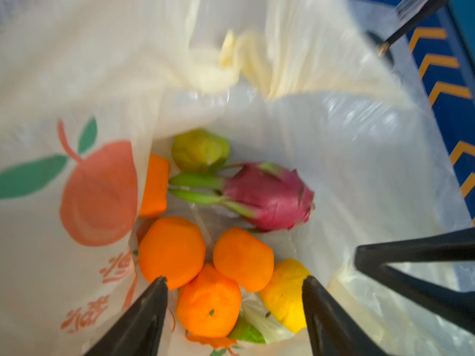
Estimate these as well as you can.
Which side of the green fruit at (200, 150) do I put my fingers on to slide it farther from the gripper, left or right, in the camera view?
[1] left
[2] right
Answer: 2
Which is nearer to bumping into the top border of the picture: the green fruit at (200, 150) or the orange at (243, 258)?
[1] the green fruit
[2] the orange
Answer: 1
